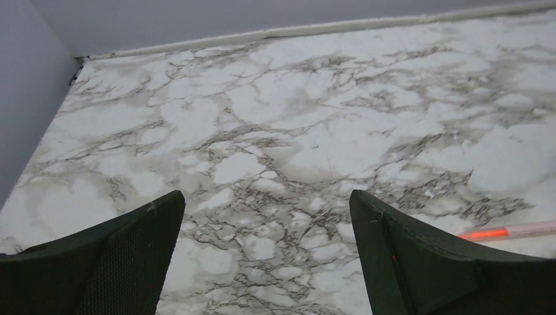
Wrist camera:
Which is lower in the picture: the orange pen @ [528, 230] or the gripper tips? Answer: the orange pen @ [528, 230]
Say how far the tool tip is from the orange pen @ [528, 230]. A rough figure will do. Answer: 255 mm
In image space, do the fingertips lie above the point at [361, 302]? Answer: yes
